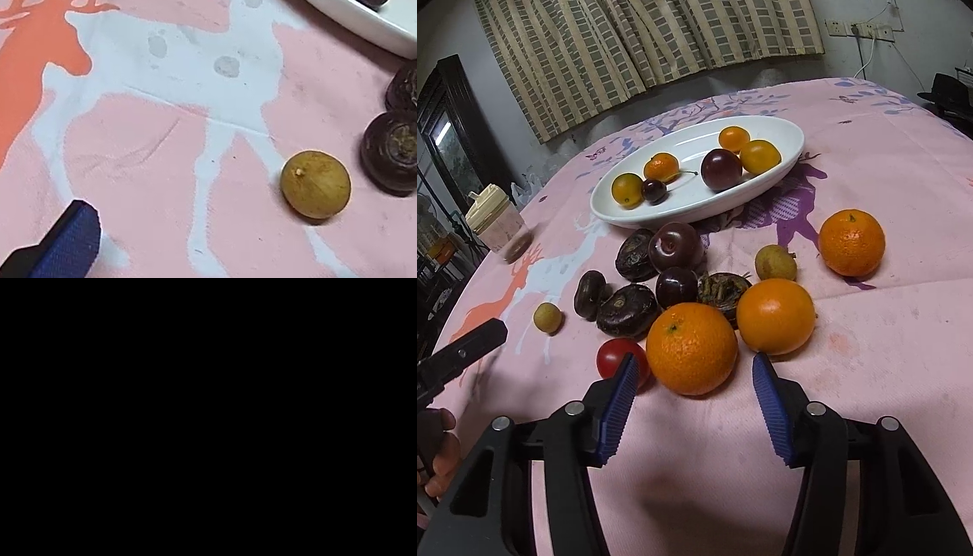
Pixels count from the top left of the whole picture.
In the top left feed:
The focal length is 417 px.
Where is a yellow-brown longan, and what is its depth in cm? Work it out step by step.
Pixel: (314, 184)
Opposite edges: (281, 169), (348, 202)
Span in the image = √((348 - 281)² + (202 - 169)²) = 75 px
Real span ≈ 2.8 cm
Depth = focal length · real span / span in the image = 417 · 2.8 / 75 = 15.6 cm
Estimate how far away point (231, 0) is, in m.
0.249
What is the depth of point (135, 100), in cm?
17.5
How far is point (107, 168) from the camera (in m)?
0.149
